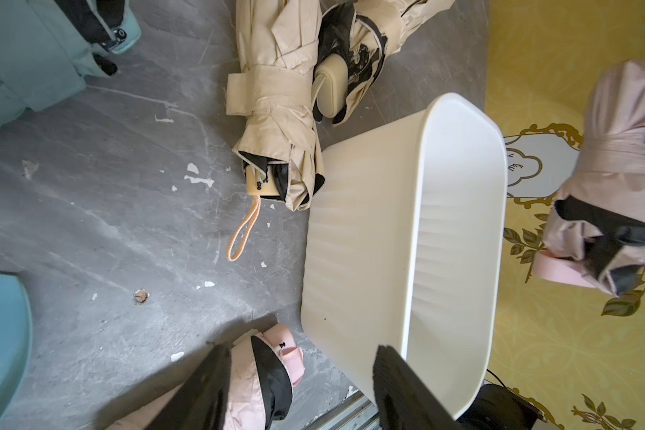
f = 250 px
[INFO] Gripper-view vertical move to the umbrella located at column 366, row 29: Up
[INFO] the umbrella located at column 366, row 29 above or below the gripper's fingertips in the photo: Above
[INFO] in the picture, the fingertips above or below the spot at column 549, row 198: Below
